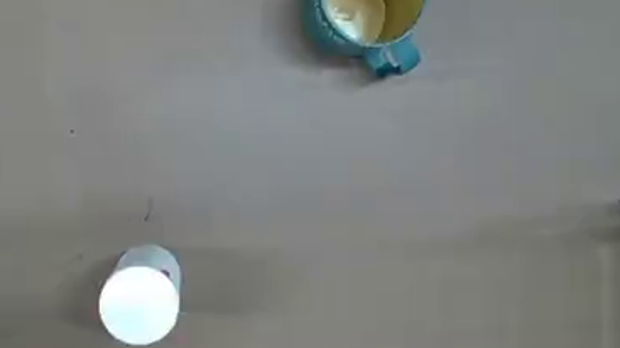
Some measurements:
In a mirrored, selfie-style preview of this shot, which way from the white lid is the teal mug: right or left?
left
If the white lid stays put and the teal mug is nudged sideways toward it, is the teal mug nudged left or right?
left
